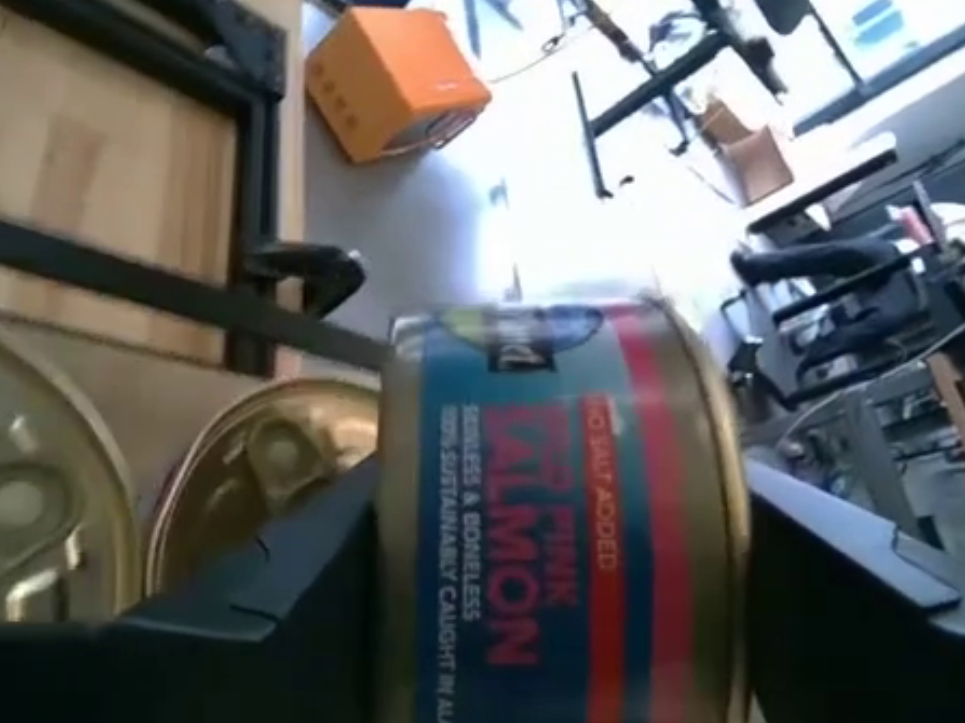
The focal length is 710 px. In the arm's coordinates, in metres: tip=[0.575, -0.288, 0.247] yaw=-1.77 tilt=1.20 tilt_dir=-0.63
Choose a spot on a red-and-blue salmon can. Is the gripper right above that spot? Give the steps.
Red-and-blue salmon can: pixel (560, 529)
Spot straight below the gripper: (16, 697)
Error right in the picture ≈ -0.020 m (measured parallel to the ground, though from here the point appears right of the landing spot)
Error up in the picture ≈ -0.019 m (measured parallel to the ground, though from here the point appears above the landing spot)
Picture right, in the arm's axes = (cos(yaw), sin(yaw)) = (cos(-1.77), sin(-1.77)) = (-0.198, -0.980)
Picture up, in the arm's axes = (-sin(yaw), cos(yaw)) = (0.980, -0.198)
Move = error right · picture right + error up · picture up = -0.020 · (-0.198, -0.980) + (-0.019) · (0.980, -0.198) = (-0.015, 0.023) m
Target = tip + move = (0.575, -0.288) + (-0.015, 0.023) = (0.560, -0.265) m
Distance to move = √((-0.015)² + 0.023²) = 0.027 m
Lined up (within 0.02 m)? 0.027 ≥ 0.02, so no
